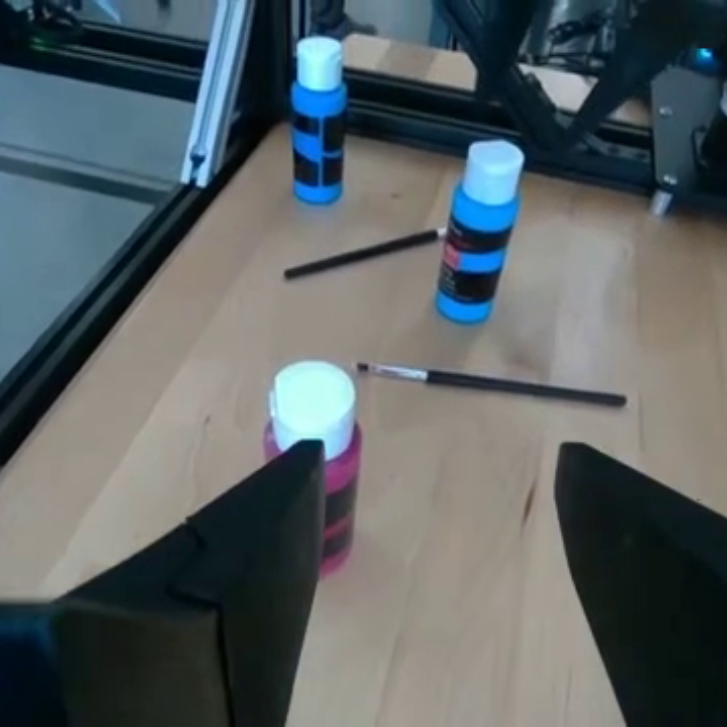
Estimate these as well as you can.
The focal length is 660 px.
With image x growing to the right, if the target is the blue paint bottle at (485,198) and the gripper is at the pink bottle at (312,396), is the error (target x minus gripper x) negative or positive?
positive
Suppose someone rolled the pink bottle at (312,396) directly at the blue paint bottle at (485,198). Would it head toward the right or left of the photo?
right
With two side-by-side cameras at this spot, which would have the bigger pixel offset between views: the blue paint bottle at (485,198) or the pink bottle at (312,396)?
the pink bottle
